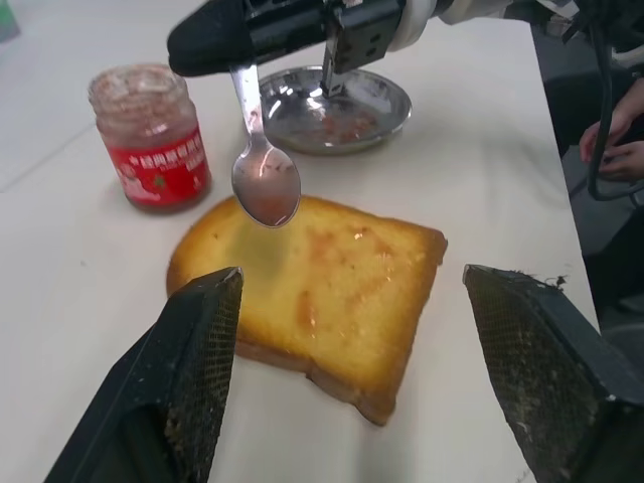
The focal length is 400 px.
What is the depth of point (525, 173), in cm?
29.7
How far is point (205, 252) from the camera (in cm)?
21.5
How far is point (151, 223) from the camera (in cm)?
25.6
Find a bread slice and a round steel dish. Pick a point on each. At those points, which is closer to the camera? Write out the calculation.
Bread slice: at (338, 281), depth: about 19.9 cm
Round steel dish: at (309, 123), depth: about 33.6 cm
Comparison: 19.9 < 33.6
Closer to the camera: bread slice
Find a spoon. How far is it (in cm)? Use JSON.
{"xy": [267, 191], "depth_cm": 17.4}
